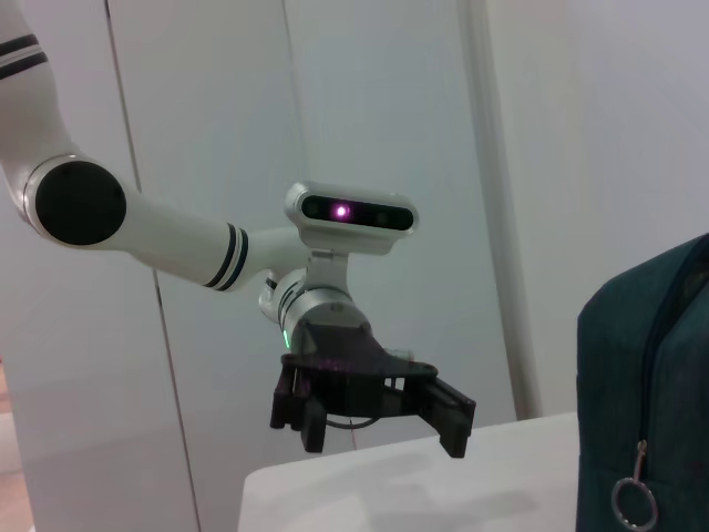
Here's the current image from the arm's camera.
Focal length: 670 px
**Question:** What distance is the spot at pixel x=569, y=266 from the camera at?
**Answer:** roughly 1.19 metres

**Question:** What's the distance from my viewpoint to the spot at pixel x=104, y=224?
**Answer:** roughly 0.63 metres

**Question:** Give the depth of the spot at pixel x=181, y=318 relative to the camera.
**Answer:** roughly 1.64 metres

